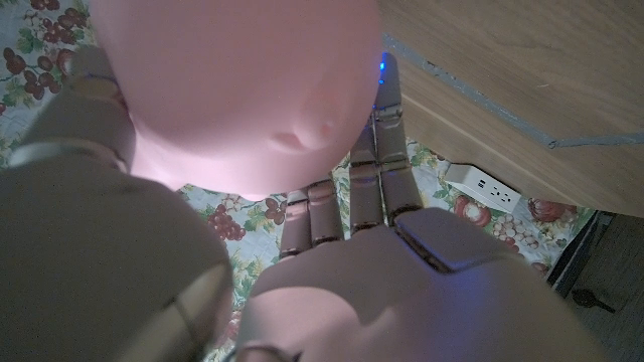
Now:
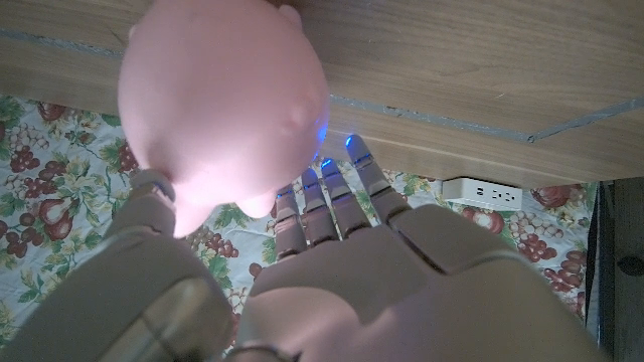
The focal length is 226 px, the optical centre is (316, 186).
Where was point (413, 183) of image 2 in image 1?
[422, 155]
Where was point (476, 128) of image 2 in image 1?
[505, 115]
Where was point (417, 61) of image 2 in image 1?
[477, 16]
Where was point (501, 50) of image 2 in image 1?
[567, 32]
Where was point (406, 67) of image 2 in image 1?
[463, 20]
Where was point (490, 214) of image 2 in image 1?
[481, 209]
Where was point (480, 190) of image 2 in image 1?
[482, 182]
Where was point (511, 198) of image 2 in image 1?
[507, 200]
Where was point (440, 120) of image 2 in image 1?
[474, 94]
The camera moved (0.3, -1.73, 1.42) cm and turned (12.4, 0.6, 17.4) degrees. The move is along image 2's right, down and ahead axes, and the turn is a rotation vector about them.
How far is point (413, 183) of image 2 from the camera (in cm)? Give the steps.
In image 1: (422, 155)
Lens distortion: small
Corrected for the turn = (422, 155) rotated by (-12.4, -0.6, -17.4) degrees = (411, 174)
Disparity in y = 174 − 183 = -9 px, too small to triangulate
Estimated depth ≈ 55.2 cm
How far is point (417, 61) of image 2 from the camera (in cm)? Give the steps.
In image 1: (477, 16)
Lens distortion: small, but non-square pixels can throw off triangulation
Estimated depth ≈ 19.1 cm
